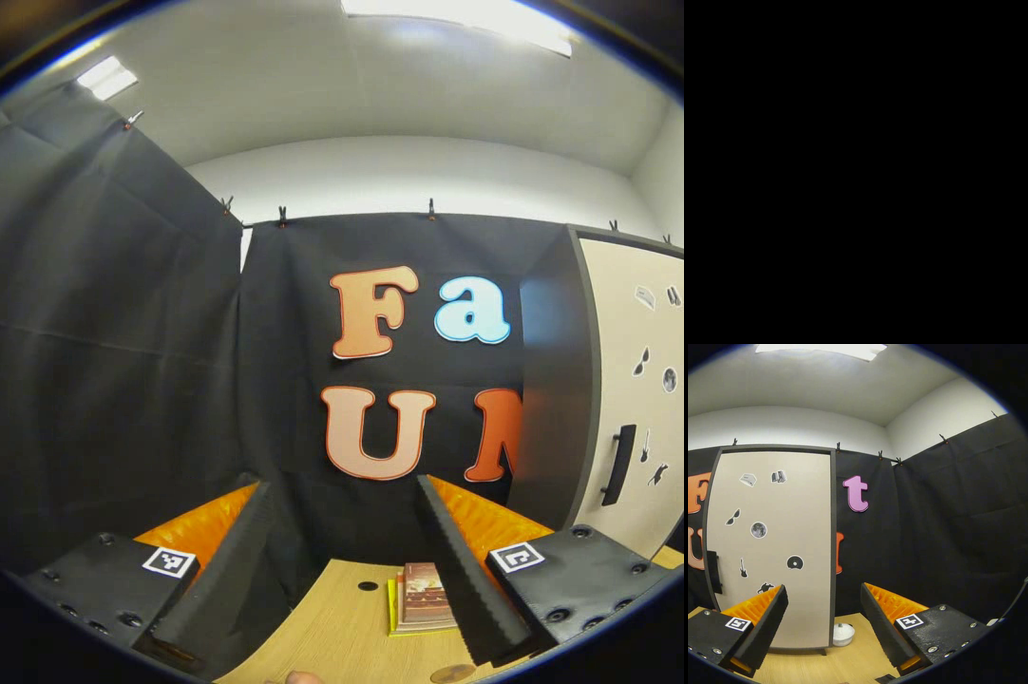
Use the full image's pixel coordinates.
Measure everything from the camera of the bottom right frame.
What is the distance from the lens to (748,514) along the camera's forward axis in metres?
0.319

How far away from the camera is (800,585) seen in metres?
0.346

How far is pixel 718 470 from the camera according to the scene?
286 mm

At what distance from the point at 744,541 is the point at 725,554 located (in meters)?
0.078

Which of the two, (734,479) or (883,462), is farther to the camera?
(883,462)

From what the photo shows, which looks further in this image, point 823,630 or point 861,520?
point 861,520

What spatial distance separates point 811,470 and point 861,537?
72.4 cm

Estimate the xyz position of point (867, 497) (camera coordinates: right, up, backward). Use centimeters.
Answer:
(7.4, 13.5, -110.5)

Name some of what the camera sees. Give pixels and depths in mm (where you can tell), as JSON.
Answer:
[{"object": "black handle", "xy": [714, 573], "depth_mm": 225}, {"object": "beige door", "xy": [774, 542], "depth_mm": 337}, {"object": "white bowl", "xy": [843, 634]}]

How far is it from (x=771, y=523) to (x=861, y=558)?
2.579 ft

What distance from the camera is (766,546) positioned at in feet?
1.073

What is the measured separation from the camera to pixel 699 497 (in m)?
0.549

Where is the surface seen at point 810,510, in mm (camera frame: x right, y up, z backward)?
(-127, 13, -391)

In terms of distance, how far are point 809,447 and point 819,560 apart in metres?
0.394

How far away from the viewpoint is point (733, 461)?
31.1cm

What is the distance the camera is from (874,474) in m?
1.170

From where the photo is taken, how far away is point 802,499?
1.267 ft

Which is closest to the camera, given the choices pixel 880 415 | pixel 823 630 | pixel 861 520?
pixel 823 630
